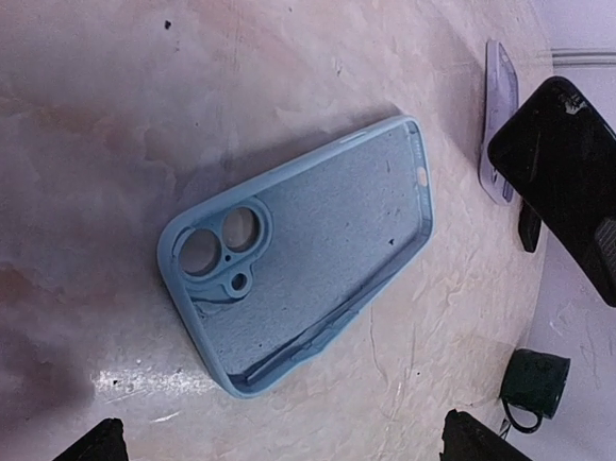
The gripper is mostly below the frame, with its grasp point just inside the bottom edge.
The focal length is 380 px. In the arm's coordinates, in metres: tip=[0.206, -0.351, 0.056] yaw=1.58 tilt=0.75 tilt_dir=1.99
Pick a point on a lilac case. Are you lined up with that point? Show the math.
Lilac case: at (499, 106)
Going straight down, the gripper lands at: (196, 377)
Error right in the image ≈ 0.296 m
Error up in the image ≈ 0.146 m
Image right, in the arm's axes = (cos(yaw), sin(yaw)) = (cos(1.58), sin(1.58)) = (-0.009, 1.000)
Image up, in the arm's axes = (-sin(yaw), cos(yaw)) = (-1.000, -0.009)
Move = error right × image right + error up × image up = 0.296 × (-0.009, 1.000) + 0.146 × (-1.000, -0.009) = (-0.149, 0.295) m
New position = tip + move = (0.206, -0.351) + (-0.149, 0.295) = (0.057, -0.056) m
Distance to move = √((-0.149)² + 0.295²) = 0.330 m
Lined up (within 0.02 m)? 0.330 ≥ 0.02, so no
